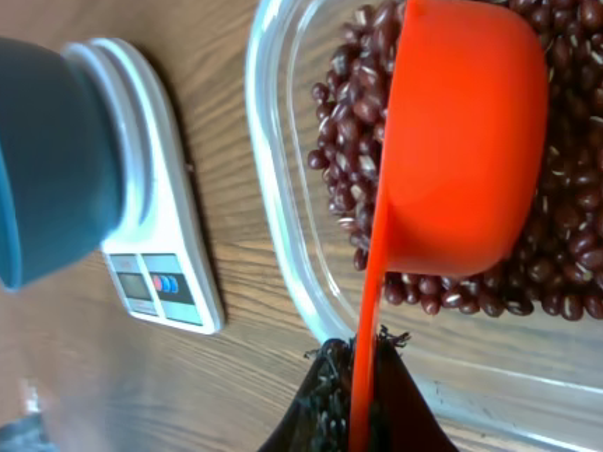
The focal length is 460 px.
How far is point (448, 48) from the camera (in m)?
0.09
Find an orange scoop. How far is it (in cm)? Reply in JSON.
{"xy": [467, 100], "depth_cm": 9.0}
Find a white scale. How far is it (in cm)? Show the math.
Position in the image: (154, 249)
Edges: (102, 39), (173, 327)
Span in pixels = √((173 - 102)² + (327 - 39)²) = 297 px
Physical span ≈ 21.3 cm
Depth = focal length · physical span / span in pixels = 460 · 21.3 / 297 = 33.0 cm
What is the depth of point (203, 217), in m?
0.31
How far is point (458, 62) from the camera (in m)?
0.09
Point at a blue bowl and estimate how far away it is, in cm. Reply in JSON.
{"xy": [27, 116], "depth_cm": 24.0}
